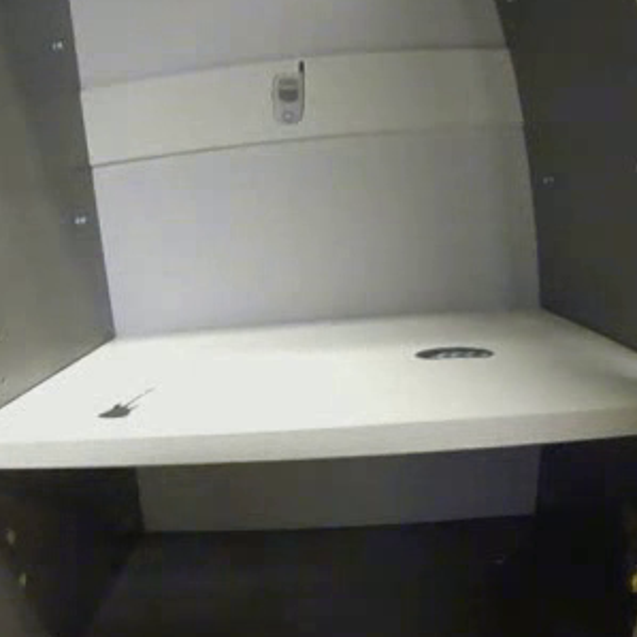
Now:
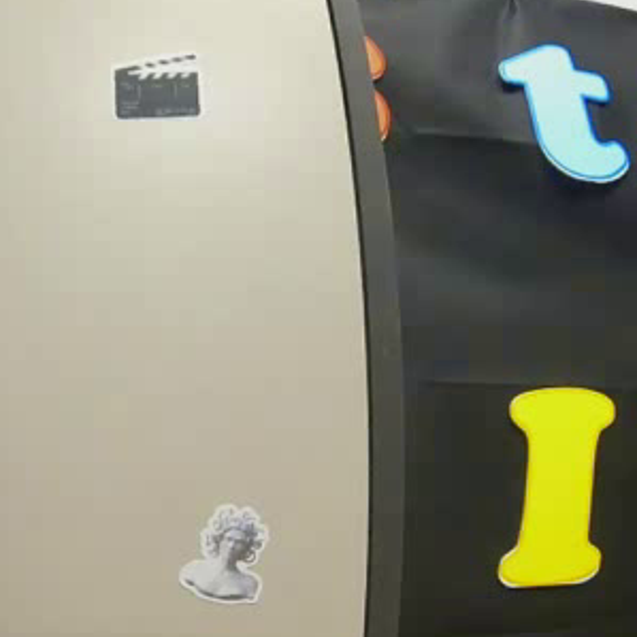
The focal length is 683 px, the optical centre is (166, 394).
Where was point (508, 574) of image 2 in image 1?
out of view
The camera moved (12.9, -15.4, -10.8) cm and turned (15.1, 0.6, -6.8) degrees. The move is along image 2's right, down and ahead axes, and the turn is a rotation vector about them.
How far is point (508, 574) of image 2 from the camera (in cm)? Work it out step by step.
In image 1: out of view, so can't triangulate
Estimated depth ~ 82.1 cm
